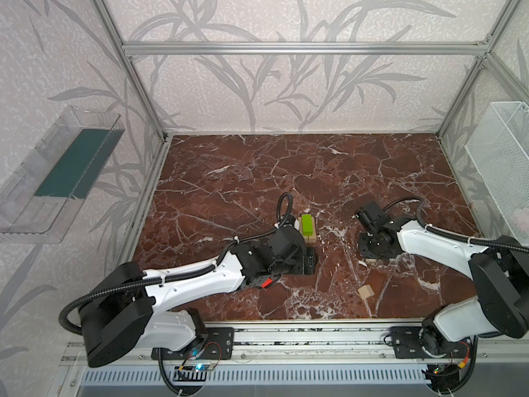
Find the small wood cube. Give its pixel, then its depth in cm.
(365, 292), 82.9 cm
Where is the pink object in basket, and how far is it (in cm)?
(520, 217), 76.4 cm
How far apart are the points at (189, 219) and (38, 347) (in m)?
0.46
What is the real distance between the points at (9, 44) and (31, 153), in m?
0.23
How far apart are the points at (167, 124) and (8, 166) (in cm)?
66.7
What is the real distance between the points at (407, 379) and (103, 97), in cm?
114.5
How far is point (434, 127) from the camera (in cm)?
127.7
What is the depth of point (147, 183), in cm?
113.5
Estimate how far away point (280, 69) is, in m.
1.06
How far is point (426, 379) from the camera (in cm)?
71.3
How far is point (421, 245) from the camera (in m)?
0.59
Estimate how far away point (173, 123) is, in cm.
124.8
